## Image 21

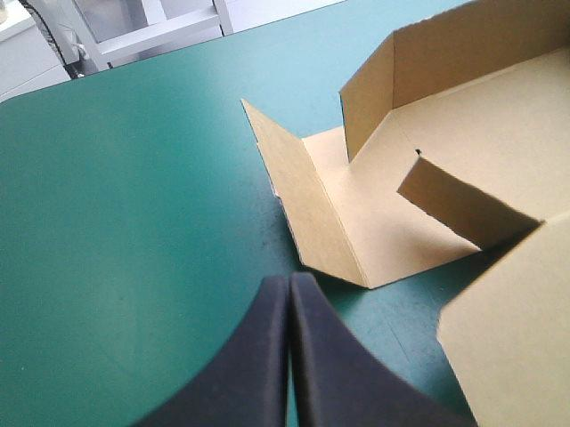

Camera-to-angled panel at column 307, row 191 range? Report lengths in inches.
15.7
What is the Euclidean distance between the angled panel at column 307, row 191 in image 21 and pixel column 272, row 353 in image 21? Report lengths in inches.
12.7
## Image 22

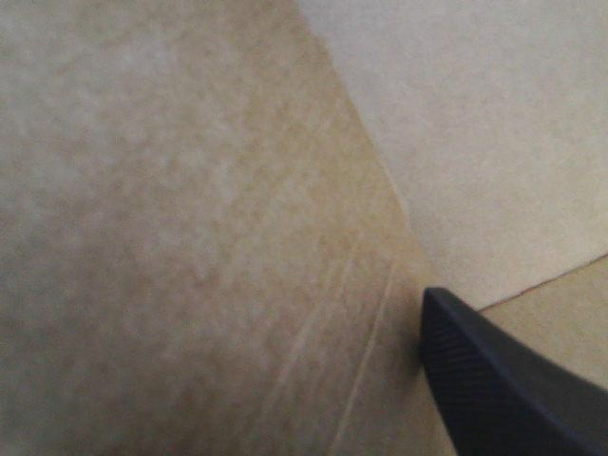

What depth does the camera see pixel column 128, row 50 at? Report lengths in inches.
2.5
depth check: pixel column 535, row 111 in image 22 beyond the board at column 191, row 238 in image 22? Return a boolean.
True
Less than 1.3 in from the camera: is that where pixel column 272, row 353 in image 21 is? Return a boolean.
False
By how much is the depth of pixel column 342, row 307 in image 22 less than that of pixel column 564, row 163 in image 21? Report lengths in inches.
12.0
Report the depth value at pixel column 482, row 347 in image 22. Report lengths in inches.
3.4
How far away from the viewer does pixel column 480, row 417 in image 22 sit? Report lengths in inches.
3.1
